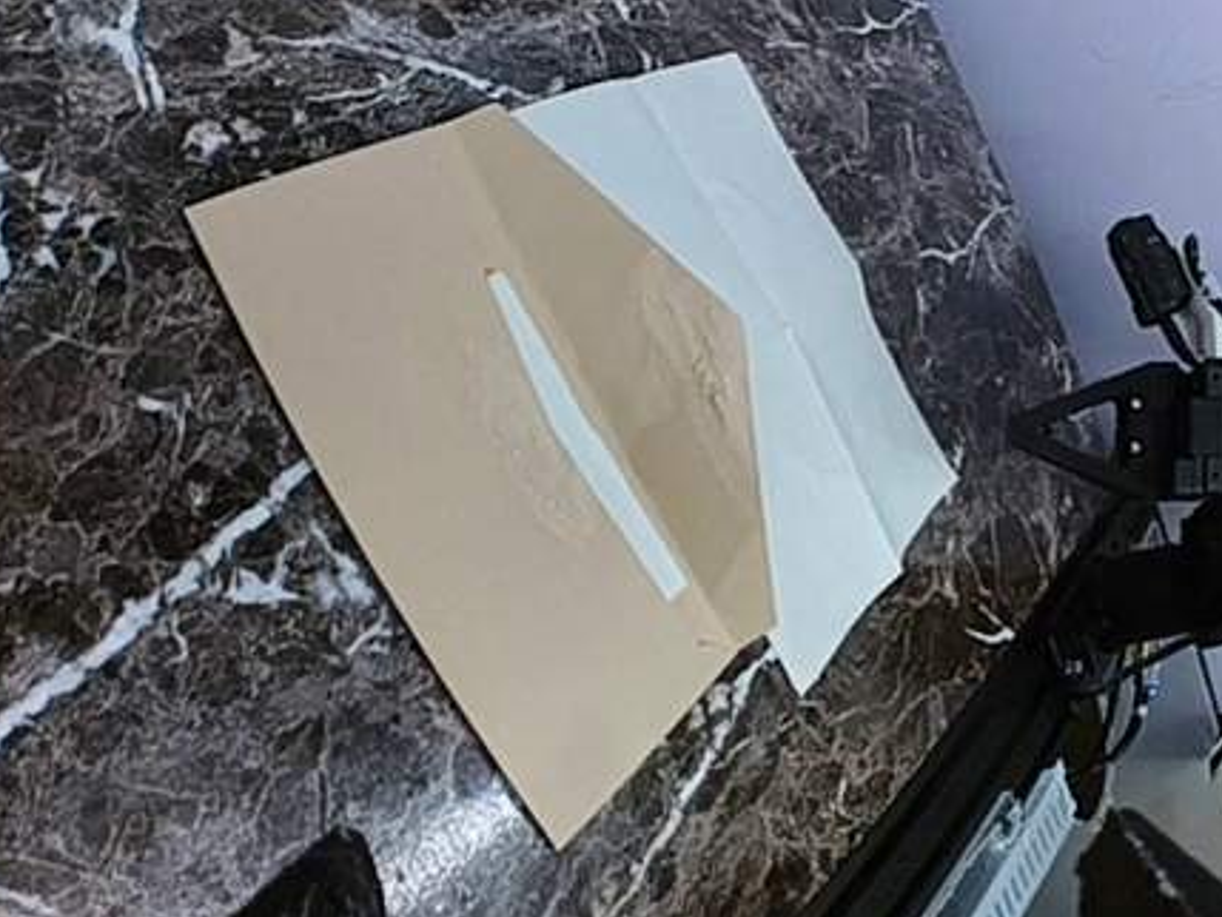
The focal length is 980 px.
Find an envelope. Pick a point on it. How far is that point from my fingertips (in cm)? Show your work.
Where the fingertips would meet: pixel (737, 880), depth: about 9.2 cm
Envelope: pixel (514, 388), depth: about 31.2 cm
Forward = object depth - fingertip depth = 31.2 - 9.2 = 22.0 cm
Right of the fingertips: about -6.7 cm
Down from the fingertips: about -4.5 cm
Distance = sqrt(forward^2 + right^2 + down^2) = sqrt(22.0^2 + (-6.7)^2 + (-4.5)^2) = 23.4 cm
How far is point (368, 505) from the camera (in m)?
0.263
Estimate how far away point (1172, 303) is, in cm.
44.9
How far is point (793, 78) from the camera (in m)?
0.525
